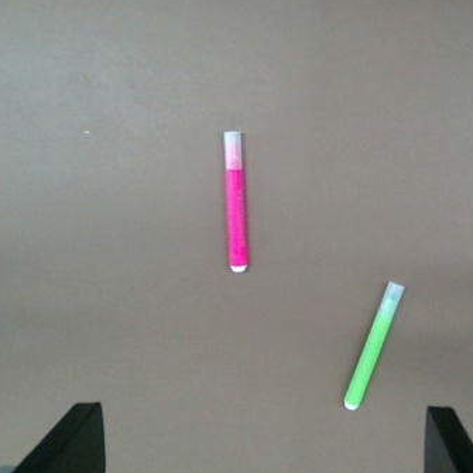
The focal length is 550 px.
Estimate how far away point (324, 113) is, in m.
0.510
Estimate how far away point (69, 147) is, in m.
0.520
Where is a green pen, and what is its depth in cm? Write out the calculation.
Pixel: (393, 295)
Edge pixels: (349, 408), (397, 283)
Apparent span = sqrt((397 - 349)^2 + (408 - 283)^2) = 134 px
Actual span: about 13.3 cm
Depth = focal length * actual span / apparent span = 550 * 13.3 / 134 = 54.6 cm
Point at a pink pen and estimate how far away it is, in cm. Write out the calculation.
Pixel: (236, 212)
Edge pixels: (232, 131), (238, 271)
Apparent span = sqrt((238 - 232)^2 + (271 - 131)^2) = 140 px
Actual span: about 13.2 cm
Depth = focal length * actual span / apparent span = 550 * 13.2 / 140 = 51.9 cm
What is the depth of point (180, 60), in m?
0.508
